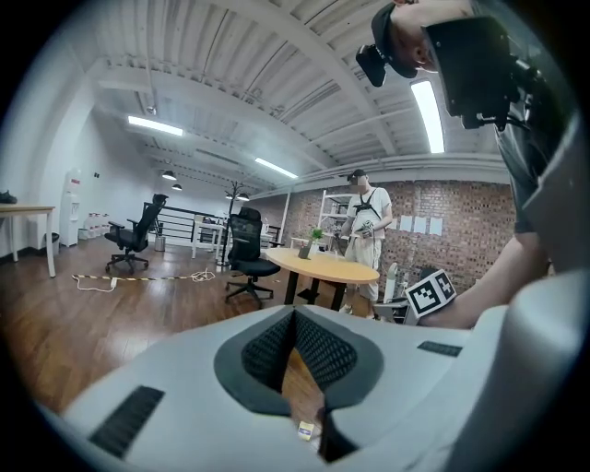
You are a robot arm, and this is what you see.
Operator: Depth to the point at (278, 253), please.
A. 2 ft B. 4 ft
Robot: B
Operator: what is the distance from camera to the point at (295, 159) minus the distance to the point at (409, 262)
A. 6 ft B. 3 ft C. 4 ft
Robot: A
Operator: Give me the range from the camera to the point at (206, 193).
A. 19 ft B. 28 ft
Robot: A
Operator: Please report the distance between the lens and the point at (266, 135).
A. 40 ft B. 86 ft C. 8 ft D. 18 ft
Robot: C
Operator: The point at (221, 276) is how far from the camera?
A. 14 ft B. 3 ft C. 4 ft D. 8 ft
Robot: D
Operator: How far is the point at (327, 132) located from the point at (266, 135)? Roughly is fine.
Robot: 4 ft
Operator: distance from camera to the point at (327, 132)?
A. 9 ft B. 4 ft
Robot: A
